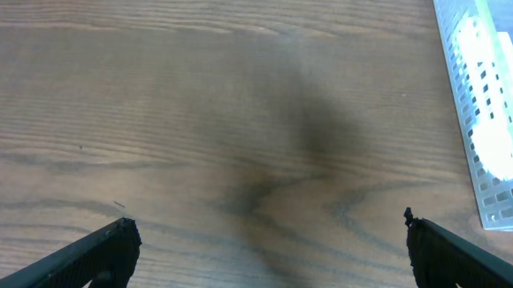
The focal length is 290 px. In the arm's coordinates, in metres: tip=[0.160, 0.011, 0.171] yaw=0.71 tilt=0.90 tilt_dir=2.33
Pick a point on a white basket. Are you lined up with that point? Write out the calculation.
White basket: at (467, 132)
Where the gripper would land if it went straight down: (279, 255)
Offset right in the image: about 0.191 m
Offset up in the image: about 0.114 m
Image right, in the arm's axes = (cos(yaw), sin(yaw)) = (cos(0.71), sin(0.71)) = (0.758, 0.652)
Image up, in the arm's axes = (-sin(yaw), cos(yaw)) = (-0.652, 0.758)
Move = offset right * image right + offset up * image up = 0.191 * (0.758, 0.652) + 0.114 * (-0.652, 0.758) = (0.070, 0.211) m
New position = tip + move = (0.160, 0.011) + (0.070, 0.211) = (0.230, 0.222) m
Length of the move = sqrt(0.070^2 + 0.211^2) = 0.222 m
Lined up (within 0.02 m)? 0.222 >= 0.02, so no
